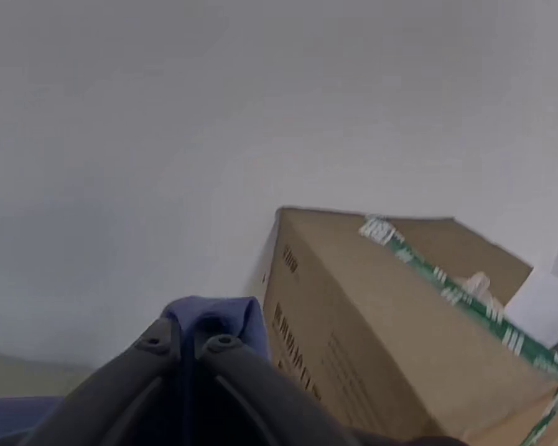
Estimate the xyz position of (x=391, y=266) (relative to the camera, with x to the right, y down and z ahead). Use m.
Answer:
(0.205, 0.080, 0.627)

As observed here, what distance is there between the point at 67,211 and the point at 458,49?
1.044m

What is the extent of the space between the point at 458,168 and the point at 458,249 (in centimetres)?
28.2

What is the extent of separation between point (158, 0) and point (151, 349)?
691 mm

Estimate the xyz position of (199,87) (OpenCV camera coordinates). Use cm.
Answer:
(-15.1, -27.0, 65.5)

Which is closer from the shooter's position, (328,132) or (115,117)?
(115,117)

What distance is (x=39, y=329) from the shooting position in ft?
2.432

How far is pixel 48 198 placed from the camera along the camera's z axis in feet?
2.091

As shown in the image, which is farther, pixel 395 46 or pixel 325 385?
pixel 395 46

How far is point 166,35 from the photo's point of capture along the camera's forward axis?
0.594 metres

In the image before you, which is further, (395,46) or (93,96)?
(395,46)

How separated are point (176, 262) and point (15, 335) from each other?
1.638ft

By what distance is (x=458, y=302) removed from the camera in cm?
53.2

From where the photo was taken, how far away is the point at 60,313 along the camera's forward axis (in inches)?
29.23

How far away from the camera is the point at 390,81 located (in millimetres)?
773

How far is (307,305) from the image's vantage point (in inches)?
25.22

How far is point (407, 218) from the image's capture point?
3.021 ft

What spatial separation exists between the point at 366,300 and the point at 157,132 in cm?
49.9

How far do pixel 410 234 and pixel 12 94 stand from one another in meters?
0.927

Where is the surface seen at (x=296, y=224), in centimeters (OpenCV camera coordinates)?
(3.7, 0.4, 74.5)

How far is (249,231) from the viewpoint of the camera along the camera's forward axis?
81.0 cm
